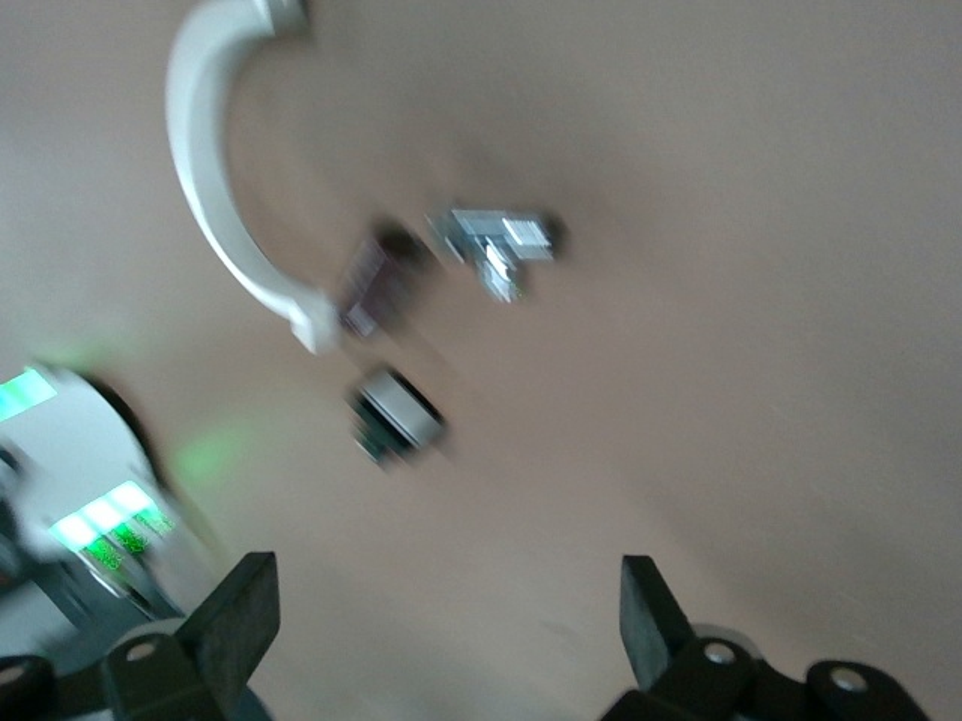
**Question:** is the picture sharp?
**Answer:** no, it's blurry

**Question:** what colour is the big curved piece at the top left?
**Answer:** white

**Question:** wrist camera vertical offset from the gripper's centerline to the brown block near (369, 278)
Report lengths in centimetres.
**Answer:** up by 9.6

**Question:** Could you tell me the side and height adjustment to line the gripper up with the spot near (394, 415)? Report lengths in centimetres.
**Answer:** left by 4.3, up by 1.9

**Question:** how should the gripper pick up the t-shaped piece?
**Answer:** close the fingers across one of its straight arms and lift gently.

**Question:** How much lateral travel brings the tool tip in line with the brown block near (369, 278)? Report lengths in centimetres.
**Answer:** left by 5.1

